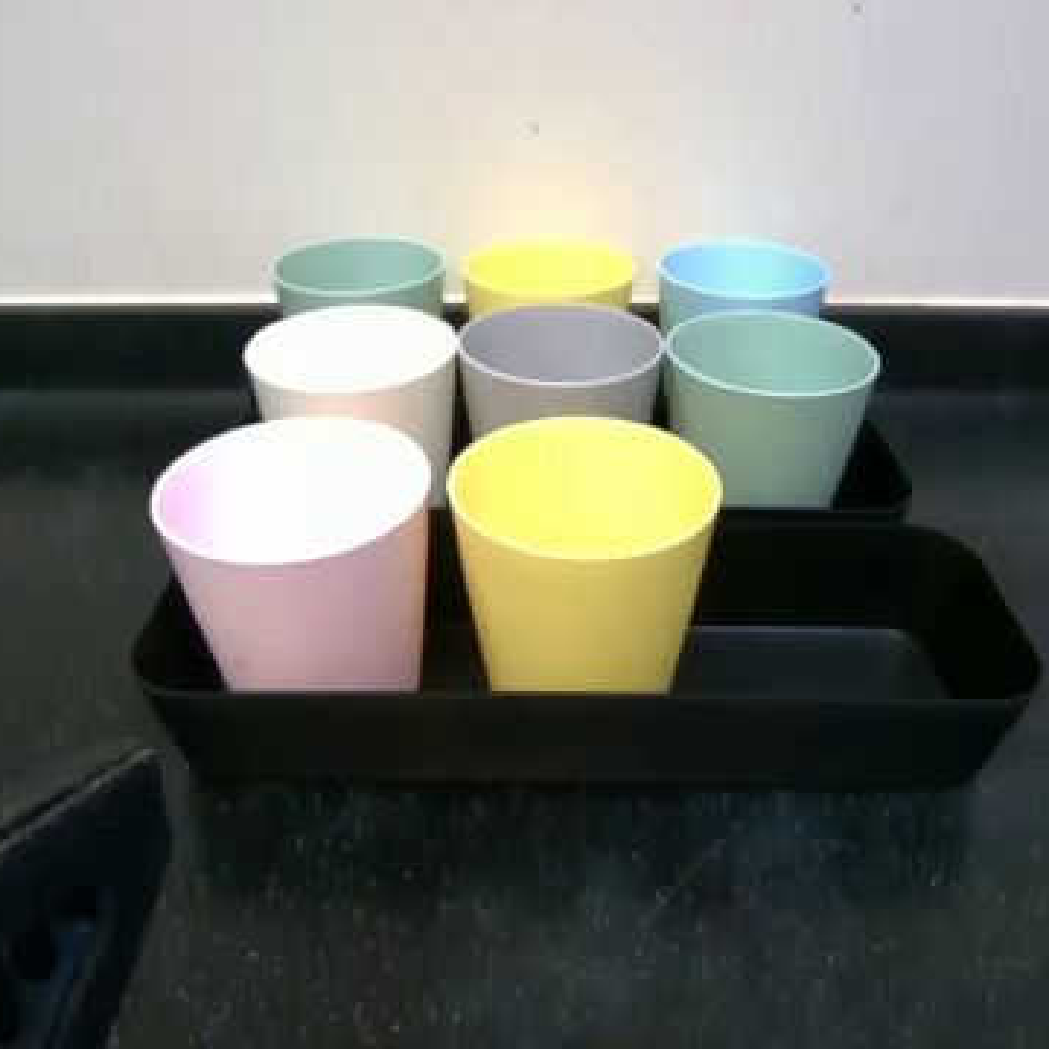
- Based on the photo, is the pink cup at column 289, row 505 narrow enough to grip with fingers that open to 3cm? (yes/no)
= No
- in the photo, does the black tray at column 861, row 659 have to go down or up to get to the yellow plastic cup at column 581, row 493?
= up
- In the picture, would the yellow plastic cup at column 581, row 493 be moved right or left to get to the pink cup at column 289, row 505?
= left
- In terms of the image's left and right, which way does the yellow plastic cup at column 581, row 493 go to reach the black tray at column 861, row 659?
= right
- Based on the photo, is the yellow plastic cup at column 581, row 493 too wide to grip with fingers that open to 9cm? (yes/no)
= No
